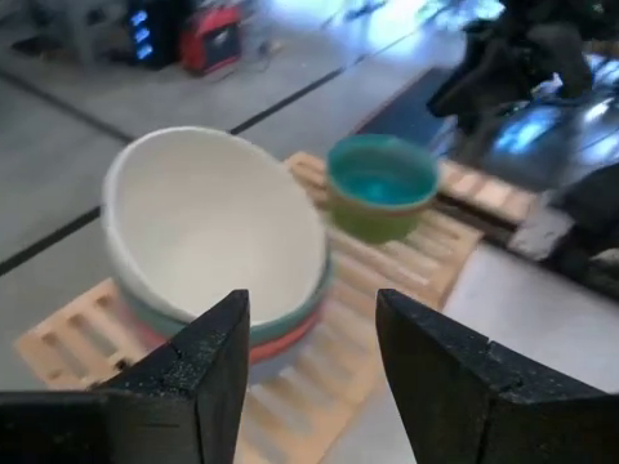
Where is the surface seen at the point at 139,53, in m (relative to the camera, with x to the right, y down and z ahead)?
(-1.342, -1.409, 3.190)

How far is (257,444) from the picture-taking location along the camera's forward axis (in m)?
0.304

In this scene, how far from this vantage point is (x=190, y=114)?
279.1 centimetres

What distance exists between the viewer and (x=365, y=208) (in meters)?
0.440

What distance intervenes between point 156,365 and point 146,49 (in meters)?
3.680

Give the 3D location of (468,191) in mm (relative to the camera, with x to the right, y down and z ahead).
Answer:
(314, -80, 858)

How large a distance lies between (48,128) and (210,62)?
1336mm

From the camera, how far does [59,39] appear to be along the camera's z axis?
3.185 meters

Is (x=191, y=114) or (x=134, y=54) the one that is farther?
(x=134, y=54)

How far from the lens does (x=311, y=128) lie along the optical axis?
275.2 centimetres

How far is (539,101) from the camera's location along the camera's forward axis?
0.365 meters

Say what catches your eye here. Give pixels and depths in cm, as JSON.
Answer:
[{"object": "white bowl", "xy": [208, 221], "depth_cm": 31.4}]

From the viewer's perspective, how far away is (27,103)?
9.056 feet

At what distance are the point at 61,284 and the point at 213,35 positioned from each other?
92.01 inches

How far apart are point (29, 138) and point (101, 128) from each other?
43.0 cm

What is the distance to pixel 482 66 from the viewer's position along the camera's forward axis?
37.4cm

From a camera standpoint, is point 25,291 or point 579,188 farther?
point 25,291

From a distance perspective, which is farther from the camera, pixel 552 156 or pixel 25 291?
pixel 552 156
